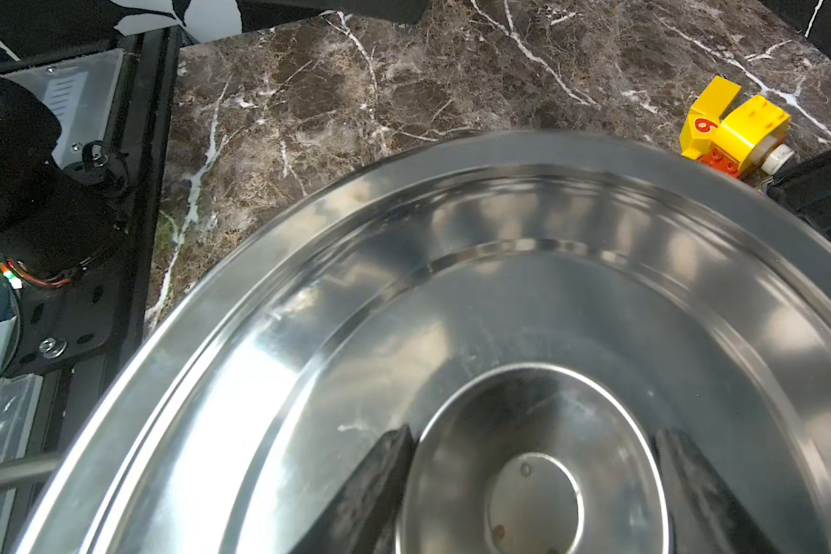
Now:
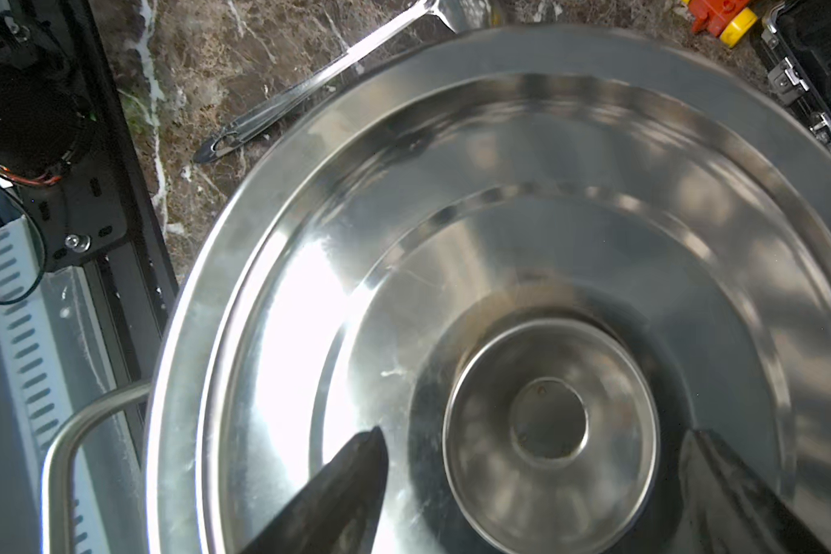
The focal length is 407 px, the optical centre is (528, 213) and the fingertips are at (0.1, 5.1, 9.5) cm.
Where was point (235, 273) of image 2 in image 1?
[212, 323]
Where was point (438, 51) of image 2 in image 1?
[450, 146]
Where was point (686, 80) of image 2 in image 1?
[678, 173]
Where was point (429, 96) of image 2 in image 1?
[437, 178]
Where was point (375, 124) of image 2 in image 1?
[387, 196]
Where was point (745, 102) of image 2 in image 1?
[735, 194]
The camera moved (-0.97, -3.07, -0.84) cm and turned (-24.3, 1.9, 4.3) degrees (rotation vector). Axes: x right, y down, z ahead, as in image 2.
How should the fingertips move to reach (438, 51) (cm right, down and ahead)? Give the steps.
Match in image 1: (450, 146)
Lens distortion: small
Corrected for the turn = (450, 146) rotated by (24.3, -1.9, -4.3) degrees = (407, -51)
Shift in y = -51 − 51 = -102 px
Pixels from centre = -51 − 213 = -264 px
Depth = (focal length × move down − pixels from centre × move ahead) ÷ shift = (407 × (-3.07) − (-264) × (-0.84)) ÷ (-102) = (-1249.49 − 221.76) ÷ (-102) = -1471.25 ÷ (-102) = 14.4 cm
Right of the camera ≈ -3.2 cm
Down from the camera ≈ -5.3 cm
Offset = (right, down, depth) − fingertips = (-3.2, -5.3, 14.4) − (0.1, 5.1, 9.5) = (-3.3, -10.4, 4.9) cm
Is that point where the fingertips would close? no
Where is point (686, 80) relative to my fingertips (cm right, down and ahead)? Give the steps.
Match in image 1: (678, 173)
Lens distortion: small, but non-square pixels can throw off triangulation
Estimated depth ≈ 15.1 cm
Right of the camera ≈ 5.9 cm
Down from the camera ≈ -4.6 cm
Offset = (right, down, depth) − fingertips = (5.9, -4.6, 15.1) − (0.1, 5.1, 9.5) = (5.8, -9.7, 5.6) cm
Is that point where the fingertips would close? no
